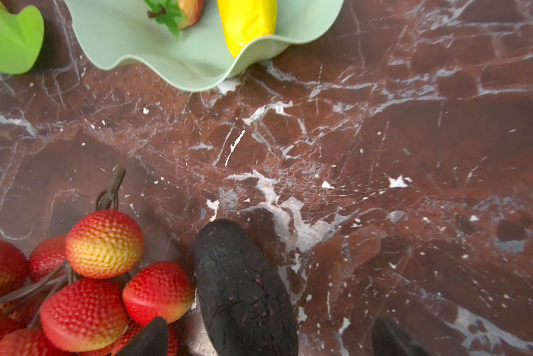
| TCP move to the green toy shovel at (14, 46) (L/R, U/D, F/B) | left by 26.8 cm / up by 10.6 cm / forward by 23.2 cm |
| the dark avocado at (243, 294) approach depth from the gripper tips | 2.7 cm |
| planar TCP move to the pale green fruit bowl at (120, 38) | left by 10.6 cm / up by 10.5 cm |
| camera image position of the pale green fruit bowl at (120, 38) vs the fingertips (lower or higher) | higher |
